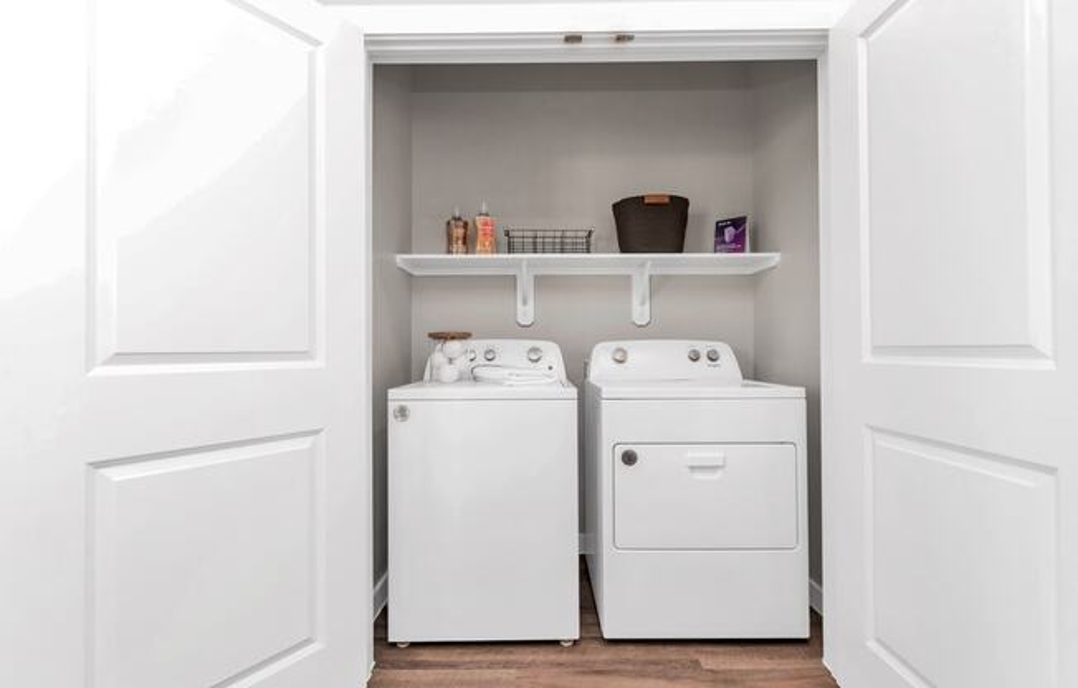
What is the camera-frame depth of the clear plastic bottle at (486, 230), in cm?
220.9
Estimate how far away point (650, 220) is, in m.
2.20
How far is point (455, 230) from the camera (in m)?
2.23
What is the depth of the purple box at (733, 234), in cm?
225.6
